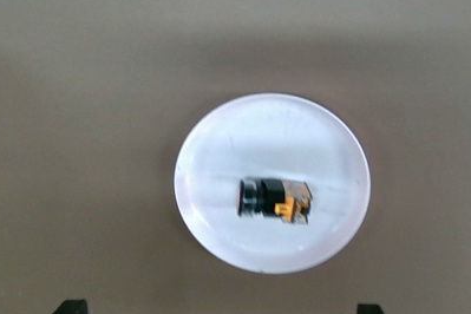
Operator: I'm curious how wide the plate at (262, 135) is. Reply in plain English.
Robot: Around 18.5 cm across.
